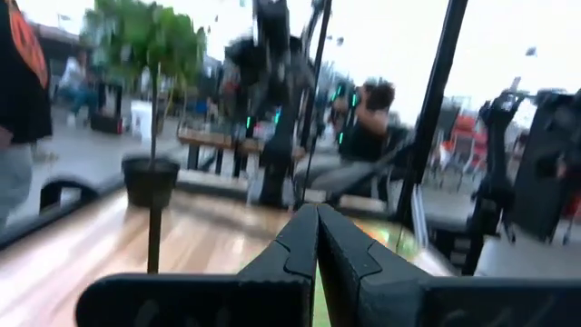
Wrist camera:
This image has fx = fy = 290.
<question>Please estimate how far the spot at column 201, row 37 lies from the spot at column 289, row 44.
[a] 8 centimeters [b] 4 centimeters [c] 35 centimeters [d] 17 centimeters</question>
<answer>d</answer>
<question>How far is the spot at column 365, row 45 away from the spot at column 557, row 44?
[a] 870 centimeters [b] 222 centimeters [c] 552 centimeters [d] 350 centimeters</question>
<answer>b</answer>
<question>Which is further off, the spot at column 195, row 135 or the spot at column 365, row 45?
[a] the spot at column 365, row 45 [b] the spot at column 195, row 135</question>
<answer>a</answer>
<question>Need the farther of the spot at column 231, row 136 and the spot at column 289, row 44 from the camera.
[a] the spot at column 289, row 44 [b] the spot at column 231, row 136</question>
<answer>b</answer>
